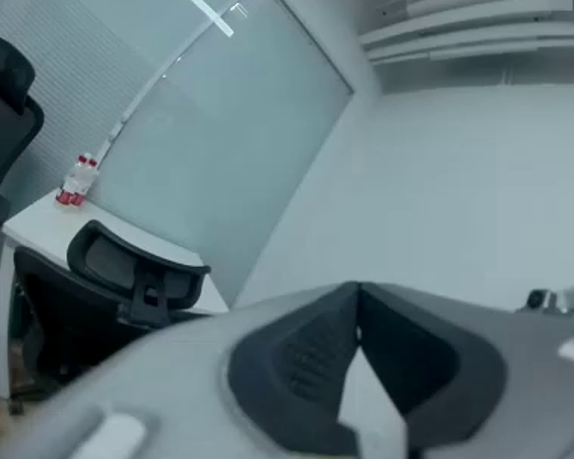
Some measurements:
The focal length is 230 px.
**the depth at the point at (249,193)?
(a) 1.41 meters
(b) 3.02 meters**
(a) 1.41 meters

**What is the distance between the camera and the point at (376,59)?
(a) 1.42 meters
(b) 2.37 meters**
(a) 1.42 meters

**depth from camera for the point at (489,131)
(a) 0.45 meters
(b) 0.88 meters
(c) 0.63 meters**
(b) 0.88 meters

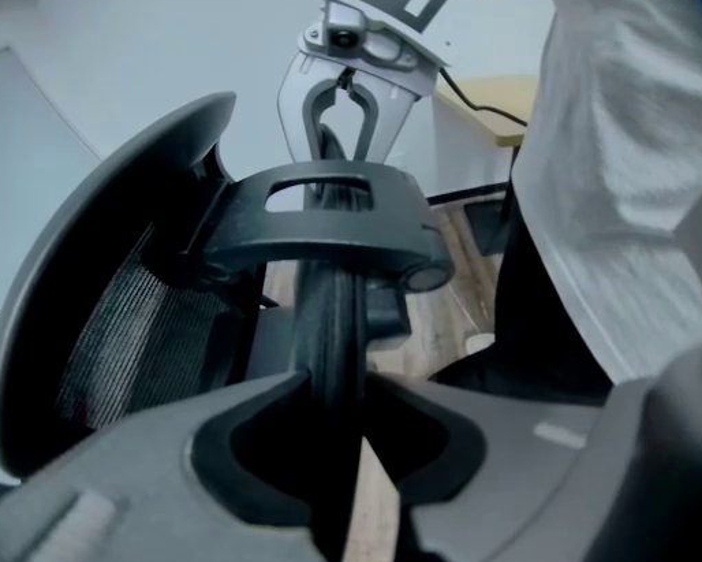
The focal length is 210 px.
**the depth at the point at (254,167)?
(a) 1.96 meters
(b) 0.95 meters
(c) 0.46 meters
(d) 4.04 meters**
(b) 0.95 meters

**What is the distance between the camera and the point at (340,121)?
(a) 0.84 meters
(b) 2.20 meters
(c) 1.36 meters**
(a) 0.84 meters

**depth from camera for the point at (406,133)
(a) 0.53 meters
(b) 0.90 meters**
(b) 0.90 meters

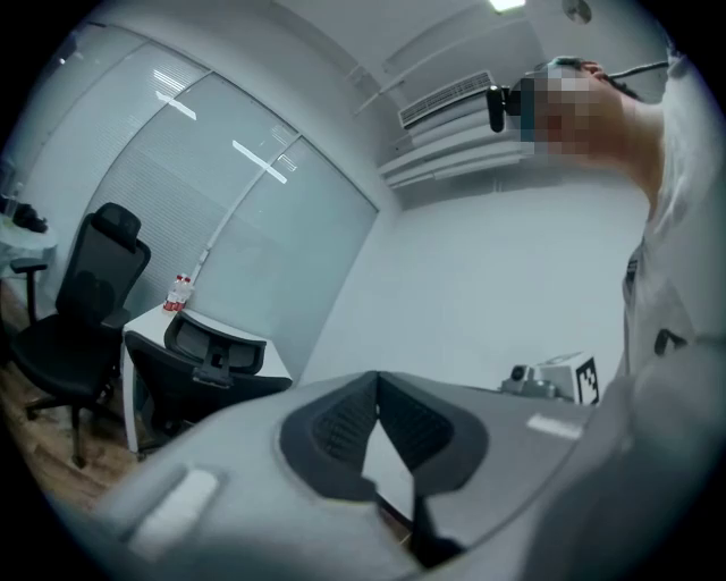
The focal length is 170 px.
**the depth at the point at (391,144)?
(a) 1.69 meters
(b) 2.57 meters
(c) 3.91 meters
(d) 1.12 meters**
(a) 1.69 meters

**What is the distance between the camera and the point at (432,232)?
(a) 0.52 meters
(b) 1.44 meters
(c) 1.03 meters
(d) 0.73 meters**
(b) 1.44 meters

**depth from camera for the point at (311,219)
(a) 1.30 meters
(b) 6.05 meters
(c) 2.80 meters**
(a) 1.30 meters

